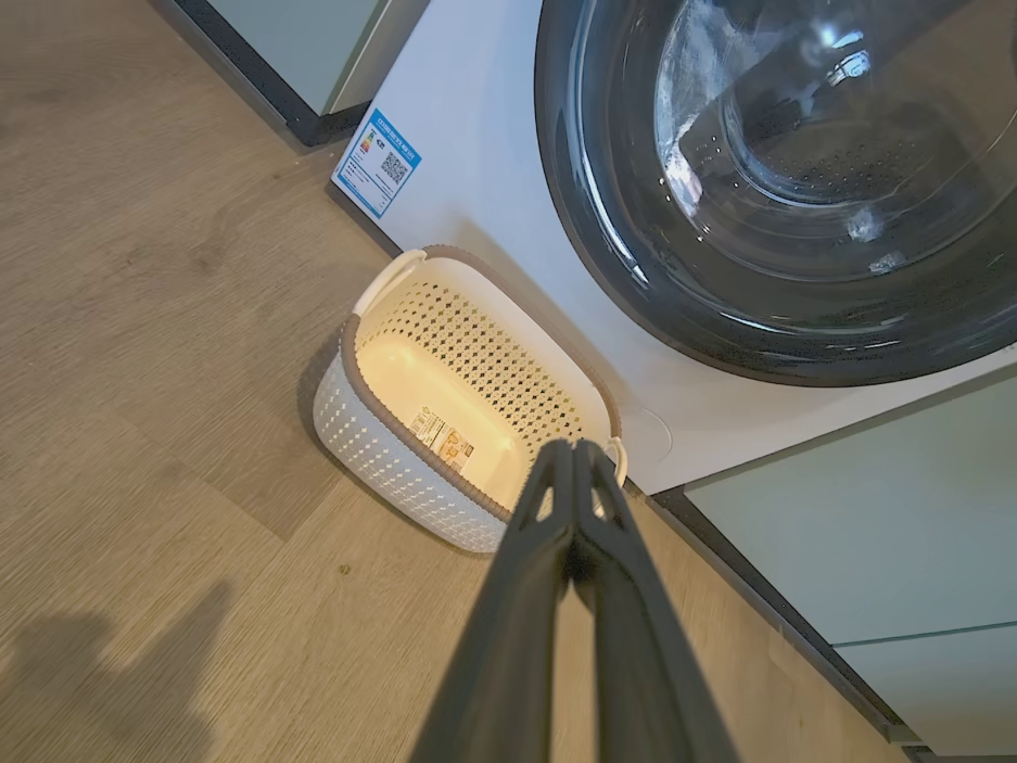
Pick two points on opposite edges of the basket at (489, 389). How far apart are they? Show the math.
True size ≈ 25.1 cm
Edges: (385, 497), (546, 331)
Apparent size = √((546 - 385)² + (497 - 331)²) = 231 px
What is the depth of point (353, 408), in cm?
45.4
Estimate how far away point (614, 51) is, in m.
0.441
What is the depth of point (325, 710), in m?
0.438
